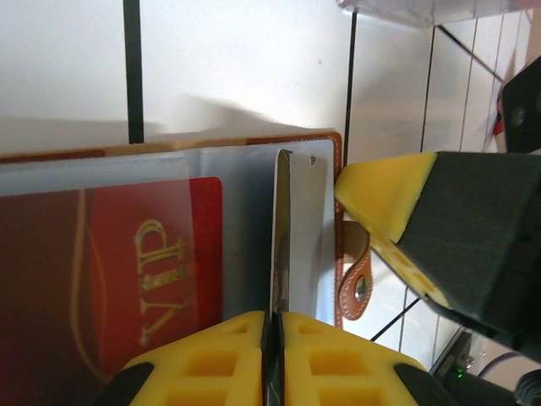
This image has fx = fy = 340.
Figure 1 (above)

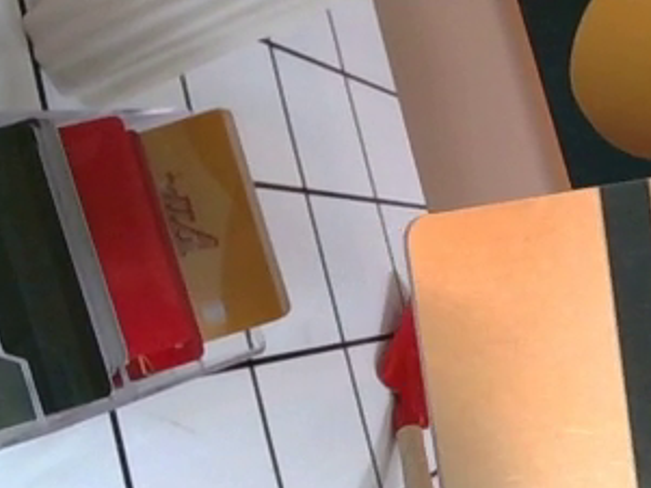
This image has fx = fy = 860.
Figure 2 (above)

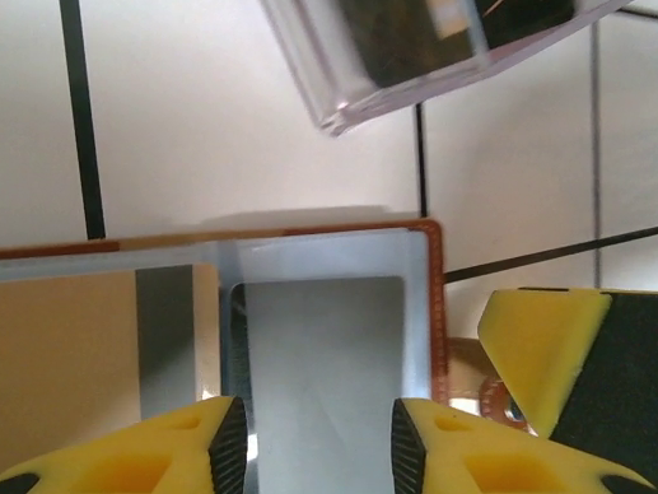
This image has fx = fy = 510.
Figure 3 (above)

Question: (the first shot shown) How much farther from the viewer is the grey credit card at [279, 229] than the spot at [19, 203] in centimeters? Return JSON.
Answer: {"value_cm": 3.8}

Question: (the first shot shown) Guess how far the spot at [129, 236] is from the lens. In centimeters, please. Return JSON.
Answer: {"value_cm": 7.6}

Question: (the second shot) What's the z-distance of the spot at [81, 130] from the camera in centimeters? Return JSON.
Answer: {"value_cm": 31.0}

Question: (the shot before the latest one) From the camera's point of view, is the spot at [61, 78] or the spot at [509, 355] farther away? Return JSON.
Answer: {"value": "spot at [61, 78]"}

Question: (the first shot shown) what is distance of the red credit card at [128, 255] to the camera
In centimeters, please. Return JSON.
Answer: {"value_cm": 7.6}

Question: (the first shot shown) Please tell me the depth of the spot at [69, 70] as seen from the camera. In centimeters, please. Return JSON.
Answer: {"value_cm": 6.9}

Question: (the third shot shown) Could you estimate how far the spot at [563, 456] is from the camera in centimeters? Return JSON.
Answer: {"value_cm": 7.0}

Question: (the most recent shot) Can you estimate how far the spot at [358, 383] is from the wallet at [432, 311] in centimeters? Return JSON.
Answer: {"value_cm": 3.4}

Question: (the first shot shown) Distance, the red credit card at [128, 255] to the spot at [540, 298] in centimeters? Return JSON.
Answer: {"value_cm": 12.8}

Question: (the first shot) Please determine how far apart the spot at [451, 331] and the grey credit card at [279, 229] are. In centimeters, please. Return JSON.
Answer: {"value_cm": 38.3}

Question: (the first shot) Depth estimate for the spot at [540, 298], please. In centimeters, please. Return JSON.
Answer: {"value_cm": 11.0}

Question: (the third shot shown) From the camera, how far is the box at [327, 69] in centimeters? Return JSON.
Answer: {"value_cm": 14.2}

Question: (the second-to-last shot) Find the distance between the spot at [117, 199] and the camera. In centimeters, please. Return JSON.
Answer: {"value_cm": 31.0}

